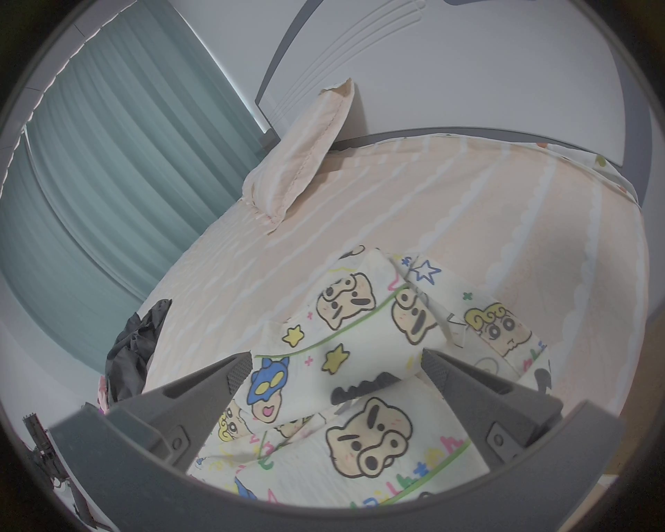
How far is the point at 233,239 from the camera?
48.8 cm

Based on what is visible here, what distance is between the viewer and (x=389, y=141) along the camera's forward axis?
373mm

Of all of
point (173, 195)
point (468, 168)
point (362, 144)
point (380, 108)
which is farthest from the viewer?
point (173, 195)

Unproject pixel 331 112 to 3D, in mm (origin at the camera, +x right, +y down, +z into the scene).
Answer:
(-1, -393, 372)

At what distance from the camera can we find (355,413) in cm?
8.7

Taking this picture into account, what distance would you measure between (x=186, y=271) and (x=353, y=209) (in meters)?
0.720

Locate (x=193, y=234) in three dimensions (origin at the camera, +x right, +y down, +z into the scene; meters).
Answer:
(-1.130, -0.259, 1.219)

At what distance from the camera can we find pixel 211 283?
370 millimetres

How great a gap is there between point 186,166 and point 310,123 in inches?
49.48

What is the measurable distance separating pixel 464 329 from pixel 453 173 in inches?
9.21

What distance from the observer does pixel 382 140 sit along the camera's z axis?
0.414m

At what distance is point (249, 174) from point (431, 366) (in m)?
0.956

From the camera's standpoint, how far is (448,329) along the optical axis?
0.109m

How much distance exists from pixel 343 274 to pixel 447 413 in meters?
0.121

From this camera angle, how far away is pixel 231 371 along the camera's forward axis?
6.8cm

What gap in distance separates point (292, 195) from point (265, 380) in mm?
376

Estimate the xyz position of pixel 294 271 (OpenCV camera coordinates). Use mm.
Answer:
(-52, 7, 246)

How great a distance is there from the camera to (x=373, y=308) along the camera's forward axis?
0.124m

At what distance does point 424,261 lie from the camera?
0.512 feet

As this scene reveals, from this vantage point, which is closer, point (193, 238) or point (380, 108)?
point (380, 108)

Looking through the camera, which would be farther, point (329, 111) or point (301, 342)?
point (329, 111)

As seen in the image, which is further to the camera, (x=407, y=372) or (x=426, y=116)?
(x=426, y=116)

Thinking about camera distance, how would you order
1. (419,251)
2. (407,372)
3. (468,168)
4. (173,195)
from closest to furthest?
(407,372) < (419,251) < (468,168) < (173,195)
